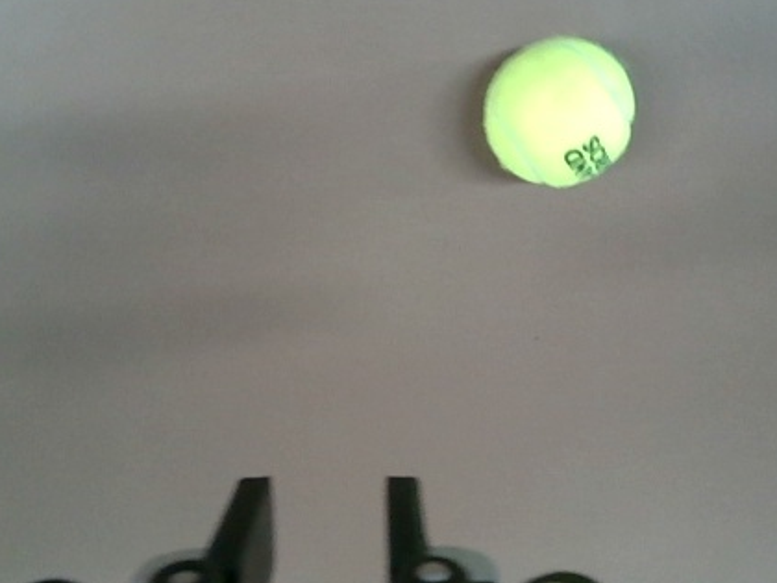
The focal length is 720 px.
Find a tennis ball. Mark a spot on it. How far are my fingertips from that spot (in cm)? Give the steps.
Where the fingertips would meet: pixel (328, 519), depth ≈ 16.4 cm
Tennis ball: pixel (559, 106), depth ≈ 32.2 cm
Ahead = object depth − fingertip depth = 32.2 − 16.4 = 15.8 cm
Right of the fingertips ≈ 9.4 cm
Down from the fingertips ≈ -12.6 cm
Distance = √(ahead² + right² + down²) = √(15.8² + 9.4² + (-12.6)²) = 22.3 cm
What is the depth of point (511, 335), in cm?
40.0
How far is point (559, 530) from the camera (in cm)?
44.7
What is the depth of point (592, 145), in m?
0.326
